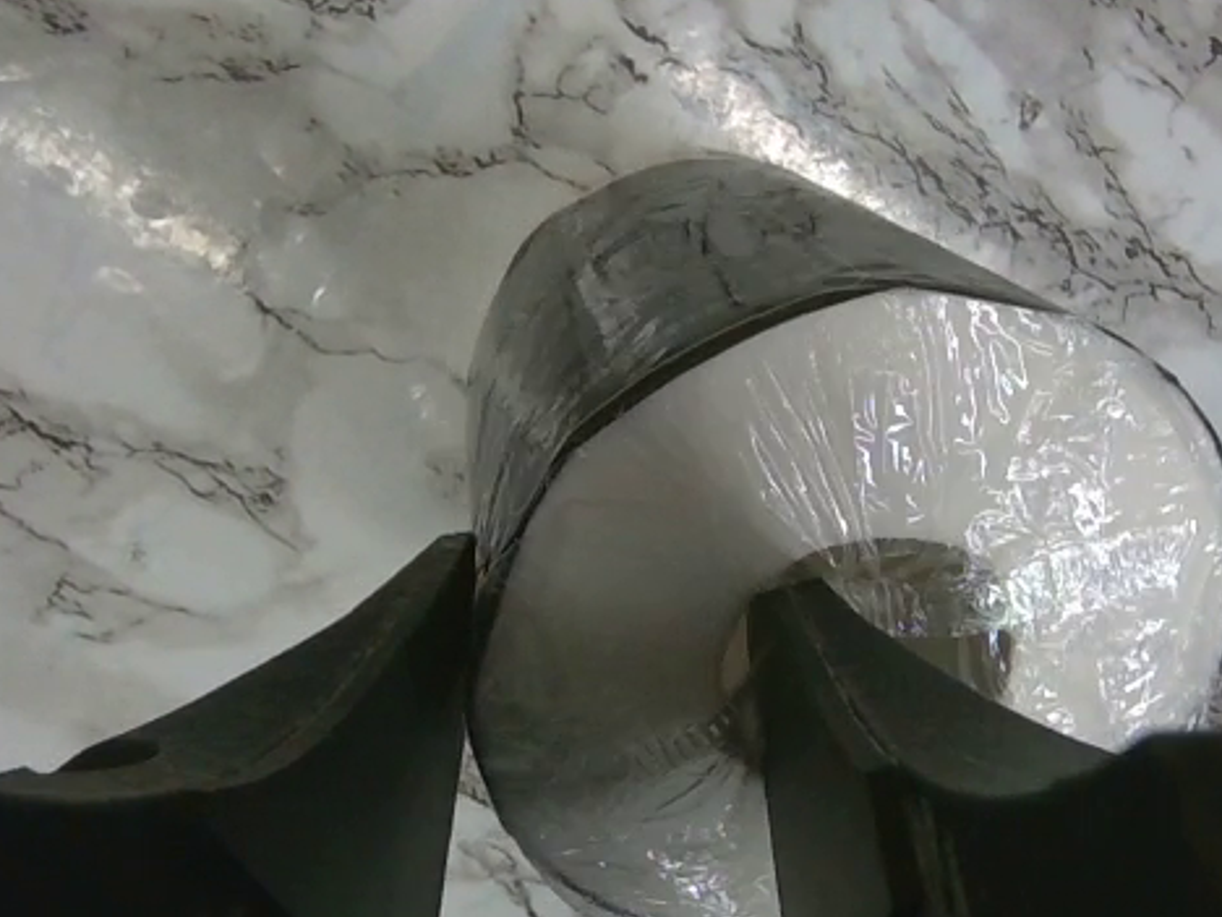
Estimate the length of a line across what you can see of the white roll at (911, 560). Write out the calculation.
Real size ≈ 9.0 cm
Endpoints: (493, 794), (1191, 405)
Size in the image = √((1191 - 493)² + (794 - 405)²) = 799 px
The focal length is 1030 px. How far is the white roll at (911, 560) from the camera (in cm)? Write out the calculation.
Distance from the camera = focal length × real size / size in the image = 1030 × 9.0 / 799 = 11.6 cm
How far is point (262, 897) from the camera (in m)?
0.067
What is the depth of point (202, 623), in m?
0.223
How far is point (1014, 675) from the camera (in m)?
0.120
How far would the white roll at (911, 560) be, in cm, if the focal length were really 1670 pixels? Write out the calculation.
Distance from the camera = focal length × real size / size in the image = 1670 × 9.0 / 799 = 18.8 cm
